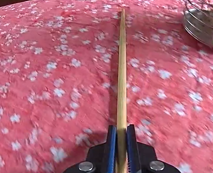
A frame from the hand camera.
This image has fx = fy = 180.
[request] Taking depth into account, what's the distance between point (58, 13) and point (22, 0)?
[reply] Approximately 137.1 cm.
[request] Taking depth into account, what's the distance between point (71, 171) and point (190, 168)?
[reply] Approximately 8.4 cm.
[request] Taking depth into account, what's the distance between point (186, 128) and point (104, 25)?
[reply] Approximately 15.4 cm.
